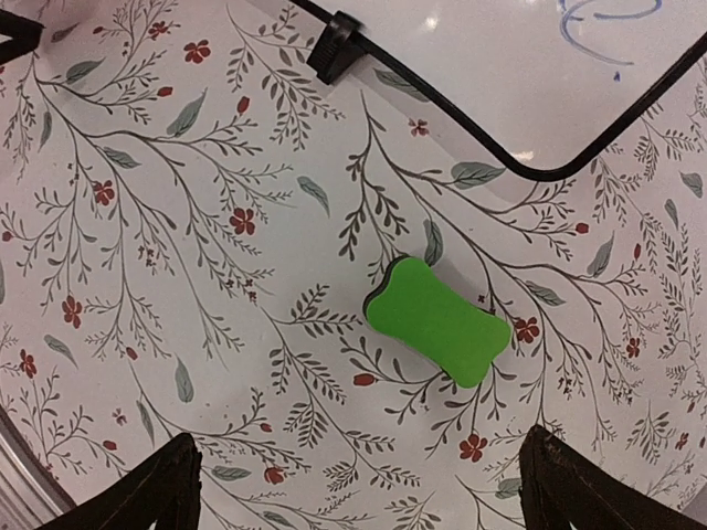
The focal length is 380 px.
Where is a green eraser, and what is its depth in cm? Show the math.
Position in the image: (411, 308)
Edge pixels: (416, 350), (456, 294)
Apparent size = sqrt((456 - 416)^2 + (350 - 294)^2) = 69 px
Real size ≈ 3.2 cm
Depth = focal length * real size / apparent size = 380 * 3.2 / 69 = 17.6 cm
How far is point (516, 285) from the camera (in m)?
0.191
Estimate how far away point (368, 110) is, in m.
0.184
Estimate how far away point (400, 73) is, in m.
0.157
